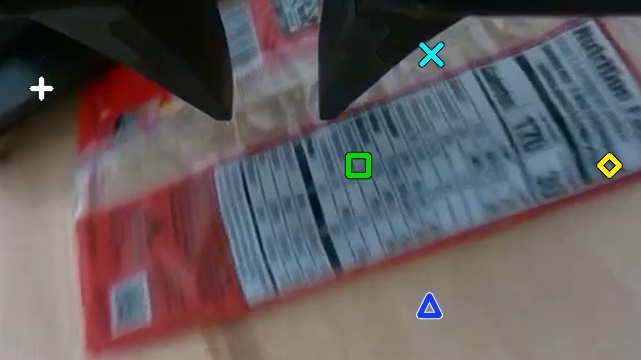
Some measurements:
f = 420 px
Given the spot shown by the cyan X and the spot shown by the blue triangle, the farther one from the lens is the spot shown by the cyan X.
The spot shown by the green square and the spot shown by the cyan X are 0.04 m apart.
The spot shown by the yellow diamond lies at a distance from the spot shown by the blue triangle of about 0.06 m.
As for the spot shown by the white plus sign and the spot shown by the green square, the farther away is the spot shown by the white plus sign.
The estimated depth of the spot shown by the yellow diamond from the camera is 0.10 m.
